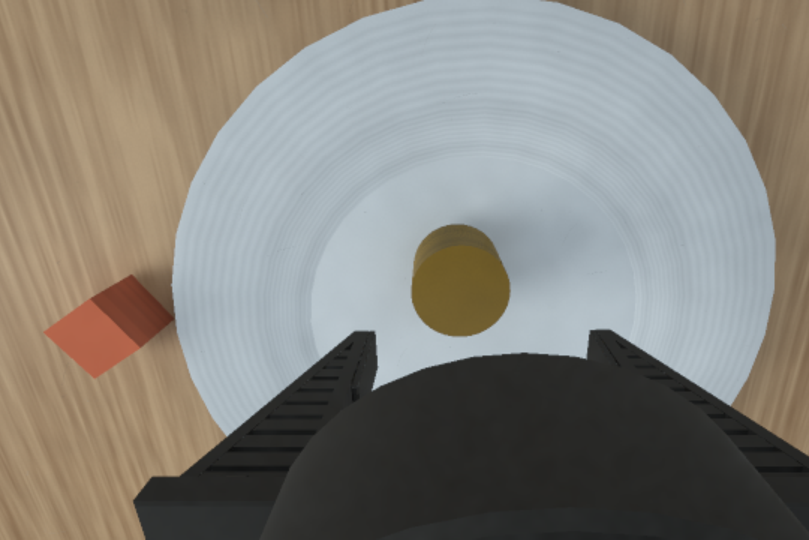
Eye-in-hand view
What's the camera's distance to the plate near (496, 153)? Use a full sentence.
Looking through the camera, the plate near (496, 153) is about 0.181m away.
Distance and direction, both horizontal and vertical, from the gripper's aim to the cylinder near (459, 281)? Use a full sentence.
To point right at the cylinder near (459, 281), I need to shift 0.006m left and 0.007m up.
distance gripper fingertips→the cube near (110, 326)? Use a full sentence.
From the fingertips, the distance to the cube near (110, 326) comes to 0.151m.
Tell me how to nudge the arm so it's aiming right at the plate near (496, 153). Use a full sentence.
Aligning the claw with the plate near (496, 153) in the gripper's own frame takes 0.009m right and 0.050m up.
Which way and how far, horizontally and vertically, to line the fingers up with the surface at (752, 108)? Use a full sentence.
Aiming the tool tip at the surface at (752, 108) without moving forward requires 0.113m right and 0.067m up.
How far do the fingertips need to slide left or right to match up with the surface at (153, 272)? Use a full sentence.
The off-center distance of the surface at (153, 272) from the gripper centerline is 0.141m left.
How far should I advance the hand so its fingertips are level with the cylinder near (459, 281)? Use a full sentence.
Along the gripper's pointing direction, the cylinder near (459, 281) lies ahead of the fingertips by 0.037m.
What distance separates the surface at (153, 272) from the camera? Use a full sentence.
The surface at (153, 272) is at a depth of 0.200m.
